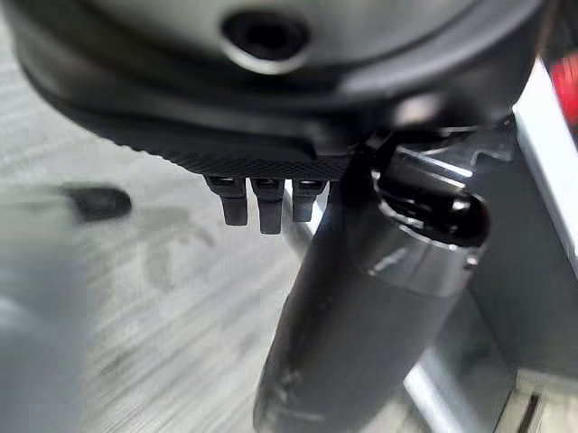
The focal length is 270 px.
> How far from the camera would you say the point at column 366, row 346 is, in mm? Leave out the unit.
74
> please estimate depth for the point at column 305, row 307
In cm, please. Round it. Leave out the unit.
9
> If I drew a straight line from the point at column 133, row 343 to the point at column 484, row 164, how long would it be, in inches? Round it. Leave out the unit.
23
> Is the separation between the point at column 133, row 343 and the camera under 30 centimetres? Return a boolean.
false
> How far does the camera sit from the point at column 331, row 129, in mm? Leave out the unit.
61
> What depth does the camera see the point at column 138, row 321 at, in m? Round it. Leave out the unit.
0.50
